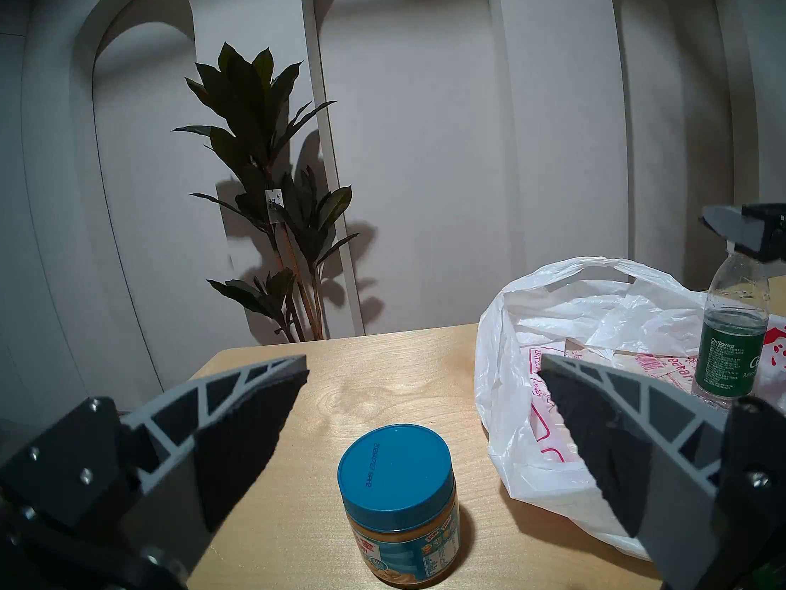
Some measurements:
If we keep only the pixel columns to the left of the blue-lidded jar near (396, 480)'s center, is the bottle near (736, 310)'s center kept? No
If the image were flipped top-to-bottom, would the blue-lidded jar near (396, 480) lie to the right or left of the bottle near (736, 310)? Left
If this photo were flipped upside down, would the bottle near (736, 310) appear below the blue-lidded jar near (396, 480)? Yes
